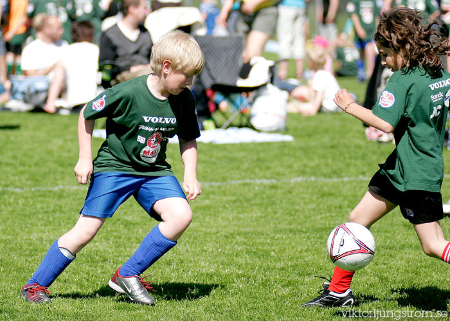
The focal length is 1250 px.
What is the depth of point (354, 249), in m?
6.840
